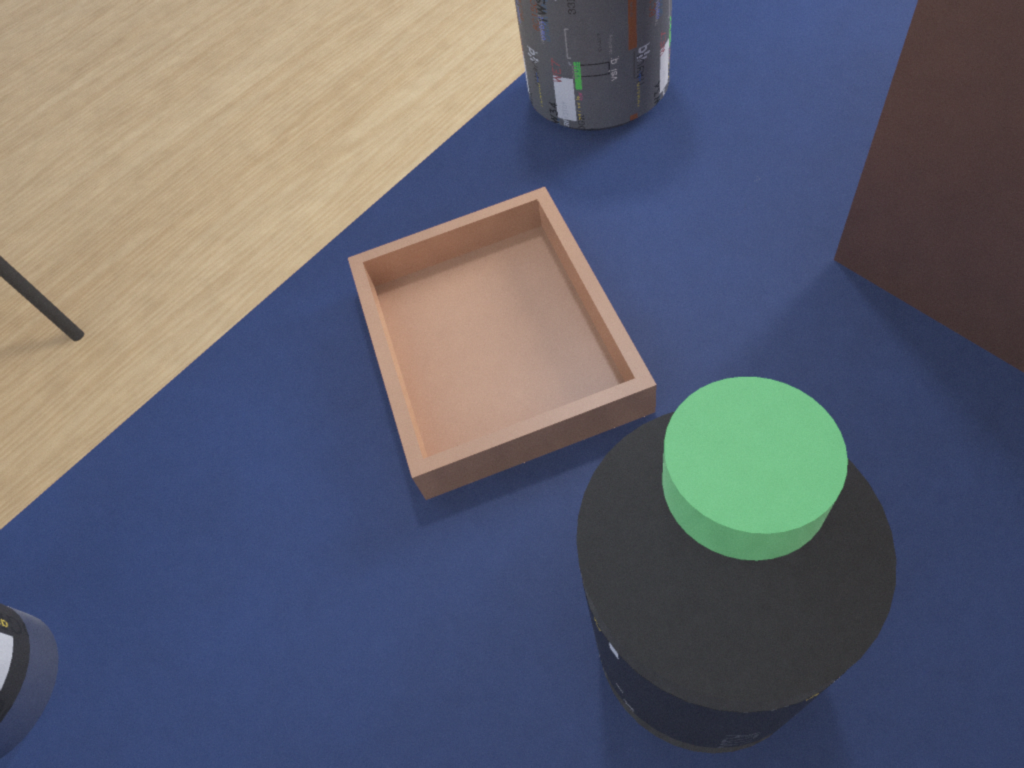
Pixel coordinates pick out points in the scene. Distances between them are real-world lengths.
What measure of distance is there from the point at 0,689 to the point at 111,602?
4.4 cm

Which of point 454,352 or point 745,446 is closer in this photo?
point 745,446

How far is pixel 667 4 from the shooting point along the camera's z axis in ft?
1.107

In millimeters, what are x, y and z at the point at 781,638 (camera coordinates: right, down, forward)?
(50, 48, 135)

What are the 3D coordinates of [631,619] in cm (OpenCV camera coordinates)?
(2.4, 4.8, 14.6)

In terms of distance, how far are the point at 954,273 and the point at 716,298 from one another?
0.087m

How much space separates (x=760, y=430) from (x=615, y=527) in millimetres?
40

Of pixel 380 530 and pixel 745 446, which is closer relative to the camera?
pixel 745 446

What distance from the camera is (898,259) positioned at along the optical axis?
11.12 inches

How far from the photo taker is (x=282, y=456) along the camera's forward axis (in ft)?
0.982

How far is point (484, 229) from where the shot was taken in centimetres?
33.3

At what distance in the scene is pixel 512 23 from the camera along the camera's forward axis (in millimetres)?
1936

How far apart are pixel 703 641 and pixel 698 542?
2.3 centimetres

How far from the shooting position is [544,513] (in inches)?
10.56

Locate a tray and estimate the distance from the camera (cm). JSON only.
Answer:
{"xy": [496, 343], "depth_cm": 31.0}

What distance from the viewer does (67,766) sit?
0.245 m

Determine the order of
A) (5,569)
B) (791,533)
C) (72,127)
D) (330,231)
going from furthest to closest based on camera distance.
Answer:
(72,127) → (330,231) → (5,569) → (791,533)

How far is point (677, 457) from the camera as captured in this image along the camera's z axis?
12.5 centimetres
